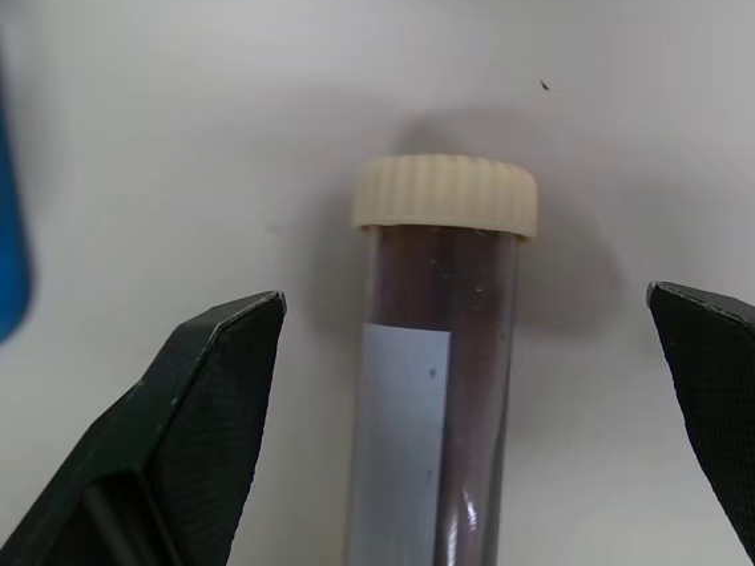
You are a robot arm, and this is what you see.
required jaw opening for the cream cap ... 1.2 centimetres.
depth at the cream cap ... 9.0 centimetres.
